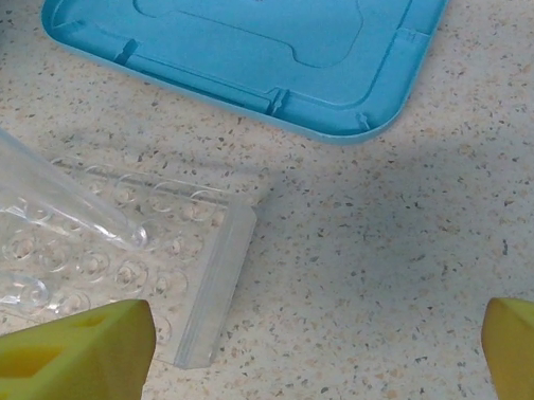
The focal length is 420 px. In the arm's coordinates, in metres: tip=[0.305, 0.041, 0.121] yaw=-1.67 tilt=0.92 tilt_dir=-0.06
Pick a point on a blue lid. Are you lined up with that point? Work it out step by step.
Blue lid: pixel (291, 17)
Going straight down, the gripper lands at: (327, 346)
Error right in the picture ≈ -0.018 m
Error up in the picture ≈ 0.195 m
Picture right, in the arm's axes = (cos(yaw), sin(yaw)) = (cos(-1.67), sin(-1.67)) = (-0.099, -0.995)
Picture up, in the arm's axes = (-sin(yaw), cos(yaw)) = (0.995, -0.099)
Move = error right × picture right + error up × picture up = -0.018 × (-0.099, -0.995) + 0.195 × (0.995, -0.099) = (0.196, -0.001) m
New position = tip + move = (0.305, 0.041) + (0.196, -0.001) = (0.501, 0.040) m
Distance to move = √(0.196² + (-0.001)²) = 0.196 m
Lined up (within 0.02 m)? 0.196 ≥ 0.02, so no
